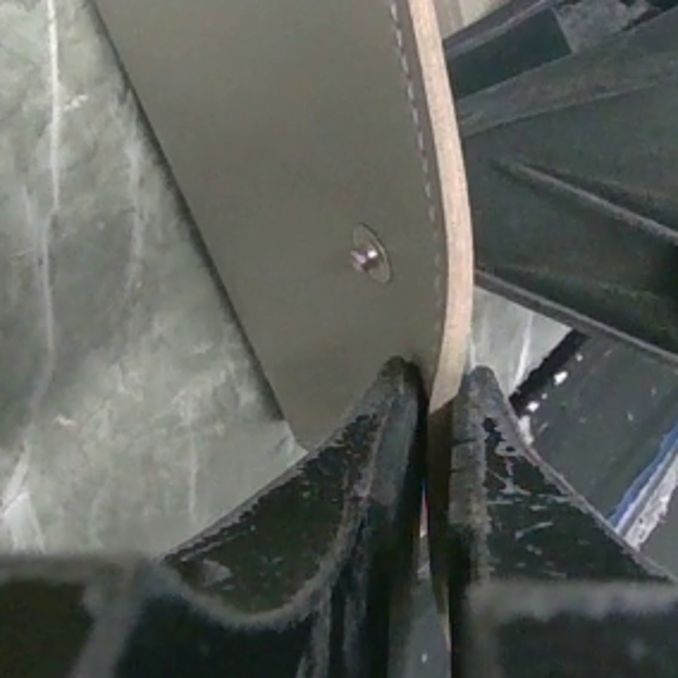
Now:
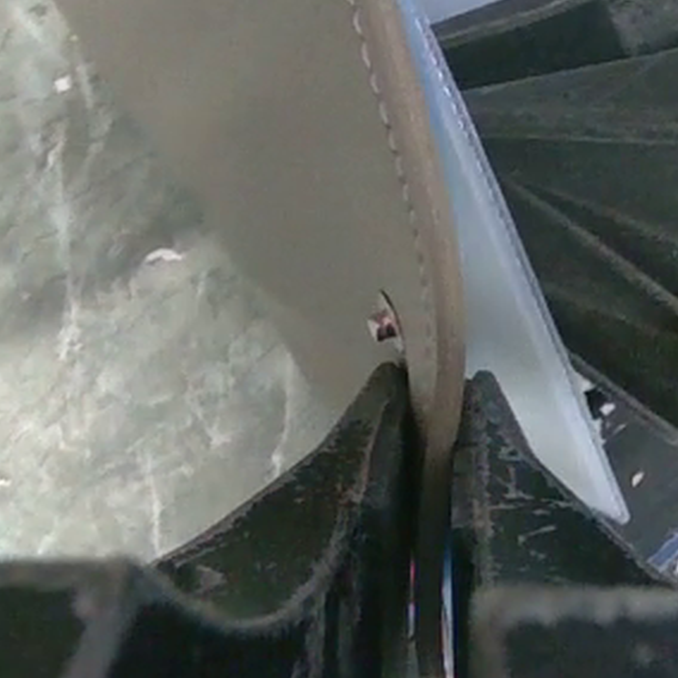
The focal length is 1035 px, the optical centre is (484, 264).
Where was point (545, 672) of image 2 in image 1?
on the gripper
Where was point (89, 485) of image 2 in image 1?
[140, 434]
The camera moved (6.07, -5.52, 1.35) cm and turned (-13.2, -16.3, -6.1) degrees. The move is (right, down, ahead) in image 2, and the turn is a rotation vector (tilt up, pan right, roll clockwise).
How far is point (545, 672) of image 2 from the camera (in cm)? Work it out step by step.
Same point in image 1: it moves with the camera, so can't triangulate
Estimated depth ≈ 3.2 cm
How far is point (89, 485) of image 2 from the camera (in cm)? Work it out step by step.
Same point in image 1: (140, 434)
Lens distortion: small
With the camera's turn undone = (140, 434) rotated by (13.2, 16.3, 6.1) degrees = (446, 170)
Disparity in x = 446 − 89 = 357 px
Pixels from centre = 446 − 484 = -38 px
Depth = (focal length × move right − pixels from centre × move ahead) ÷ disparity = (1035 × 6.07 − (-38) × 1.35) ÷ 357 = (6282.45 − (-51.3)) ÷ 357 = 6333.75 ÷ 357 = 17.7 cm
